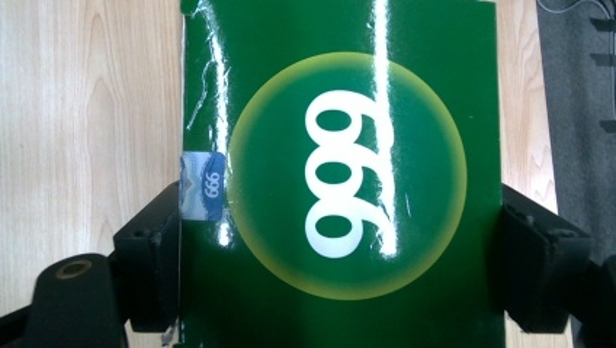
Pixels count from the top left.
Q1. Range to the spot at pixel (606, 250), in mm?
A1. 1123

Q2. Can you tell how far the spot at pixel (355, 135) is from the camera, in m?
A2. 0.062

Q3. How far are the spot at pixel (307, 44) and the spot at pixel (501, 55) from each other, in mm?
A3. 384

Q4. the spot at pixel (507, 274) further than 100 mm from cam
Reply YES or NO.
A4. NO.

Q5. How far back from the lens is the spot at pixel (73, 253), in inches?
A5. 10.6

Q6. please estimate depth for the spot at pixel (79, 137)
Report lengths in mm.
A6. 274

